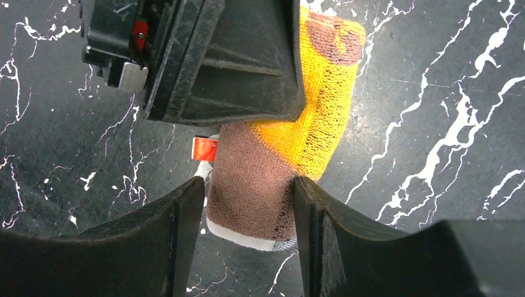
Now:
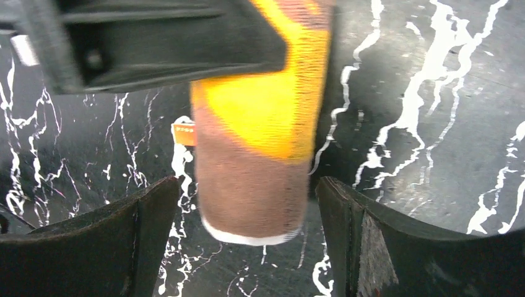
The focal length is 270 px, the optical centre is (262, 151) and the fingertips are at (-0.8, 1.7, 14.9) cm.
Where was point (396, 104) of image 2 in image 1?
[421, 159]
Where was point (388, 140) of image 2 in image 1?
[409, 187]
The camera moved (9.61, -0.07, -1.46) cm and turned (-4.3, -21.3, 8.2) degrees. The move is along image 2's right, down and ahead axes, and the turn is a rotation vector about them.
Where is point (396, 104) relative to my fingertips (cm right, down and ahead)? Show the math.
In image 1: (421, 159)
Lens distortion: small
Corrected for the turn = (421, 159) rotated by (4.3, 21.3, -8.2) degrees = (604, 97)
Shift in x = 604 - 396 = 208 px
Pixels from centre = 604 - 262 = 342 px
Depth = (focal length * move right - pixels from centre * move ahead) / shift = (270 * 9.61 - 342 * (-1.46)) / 208 = (2594.7 - (-499.32)) / 208 = 3094.02 / 208 = 14.9 cm
Right of the camera = (x - centre x) * depth / focal length = (396 - 262) * 14.9 / 270 = 7.4 cm
Down from the camera = (y - centre y) * depth / focal length = (104 - 151) * 14.9 / 270 = -2.6 cm
From the fingertips = (right, down, depth) - fingertips = (7.4, -2.6, 14.9) - (-0.8, 1.7, 14.9) = (8.2, -4.3, 0.0) cm
Between the fingers? no
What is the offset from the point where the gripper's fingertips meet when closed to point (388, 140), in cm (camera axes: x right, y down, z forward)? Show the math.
In image 1: (409, 187)
Lens distortion: small
Corrected for the turn = (409, 187) rotated by (4.3, 21.3, -8.2) degrees = (585, 138)
Shift in x = 585 - 388 = 197 px
Pixels from centre = 585 - 262 = 323 px
Depth = (focal length * move right - pixels from centre * move ahead) / shift = (270 * 9.61 - 323 * (-1.46)) / 197 = (2594.7 - (-471.58)) / 197 = 3066.28 / 197 = 15.6 cm
Right of the camera = (x - centre x) * depth / focal length = (388 - 262) * 15.6 / 270 = 7.3 cm
Down from the camera = (y - centre y) * depth / focal length = (140 - 151) * 15.6 / 270 = -0.6 cm
From the fingertips = (right, down, depth) - fingertips = (7.3, -0.6, 15.6) - (-0.8, 1.7, 14.9) = (8.1, -2.3, 0.7) cm
Between the fingers? no
